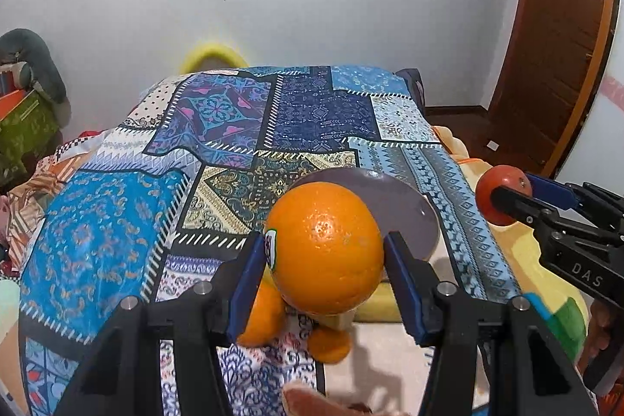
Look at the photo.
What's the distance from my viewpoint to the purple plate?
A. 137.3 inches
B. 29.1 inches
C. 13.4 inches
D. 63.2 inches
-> C
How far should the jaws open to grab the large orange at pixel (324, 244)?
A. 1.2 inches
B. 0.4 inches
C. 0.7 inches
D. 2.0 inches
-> D
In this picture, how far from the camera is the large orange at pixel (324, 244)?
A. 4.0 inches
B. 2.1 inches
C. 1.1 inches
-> A
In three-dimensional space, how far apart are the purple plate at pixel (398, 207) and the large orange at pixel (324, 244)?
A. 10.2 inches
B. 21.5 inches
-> A
